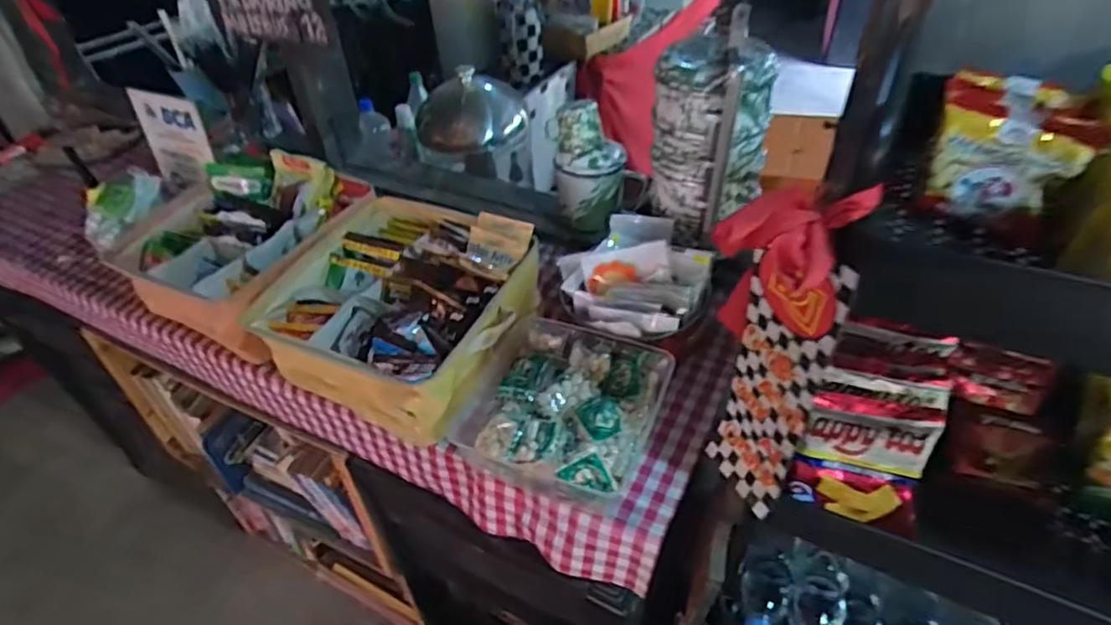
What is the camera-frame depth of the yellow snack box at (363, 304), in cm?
81.5
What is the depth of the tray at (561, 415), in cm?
70.2
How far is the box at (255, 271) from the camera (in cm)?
91.7
